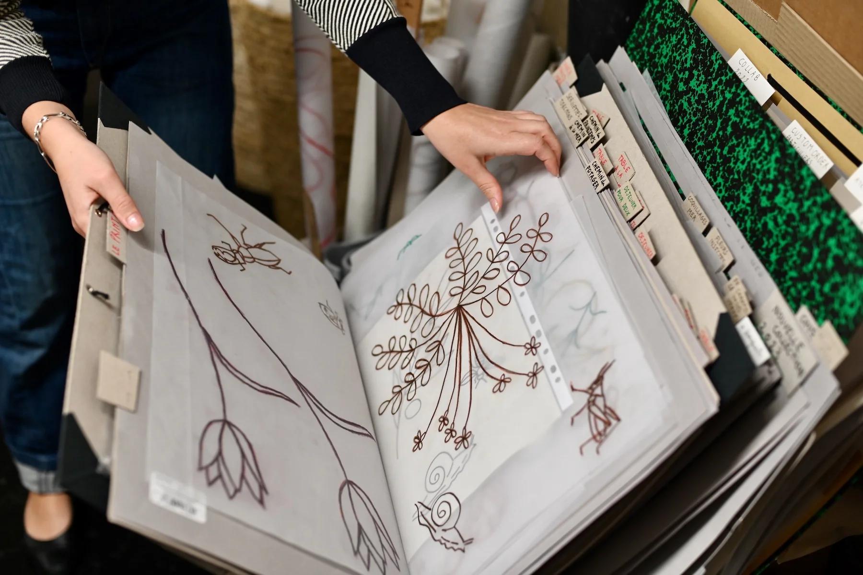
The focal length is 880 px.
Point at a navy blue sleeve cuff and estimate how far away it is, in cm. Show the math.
Position in the image: (404, 72)
Endpoints: (367, 31), (439, 113)
Size in the image = √((439 − 367)² + (113 − 31)²) = 109 px
True size ≈ 14.3 cm
Depth = focal length × true size / size in the image = 880 × 14.3 / 109 = 115.4 cm
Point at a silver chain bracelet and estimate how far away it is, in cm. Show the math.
Position in the image: (40, 129)
Endpoints: (39, 152), (65, 113)
Size in the image = √((65 − 39)² + (152 − 113)²) = 47 px
True size ≈ 5.5 cm
Depth = focal length × true size / size in the image = 880 × 5.5 / 47 = 103.0 cm
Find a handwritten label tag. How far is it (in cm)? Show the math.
Position in the image: (785, 340)
Endpoints: (767, 298), (802, 381)
Size in the image = √((802 − 767)² + (381 − 298)²) = 90 px
True size ≈ 8.7 cm
Depth = focal length × true size / size in the image = 880 × 8.7 / 90 = 85.1 cm
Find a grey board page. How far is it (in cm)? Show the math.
Position in the image: (219, 522)
Endpoints: (140, 132), (309, 570)
Size in the image = √((309 − 140)² + (570 − 132)²) = 469 px
True size ≈ 47.7 cm
Depth = focal length × true size / size in the image = 880 × 47.7 / 469 = 89.5 cm
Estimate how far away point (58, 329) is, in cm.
134.2
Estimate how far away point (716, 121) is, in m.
0.997
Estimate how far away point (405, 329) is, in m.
1.174
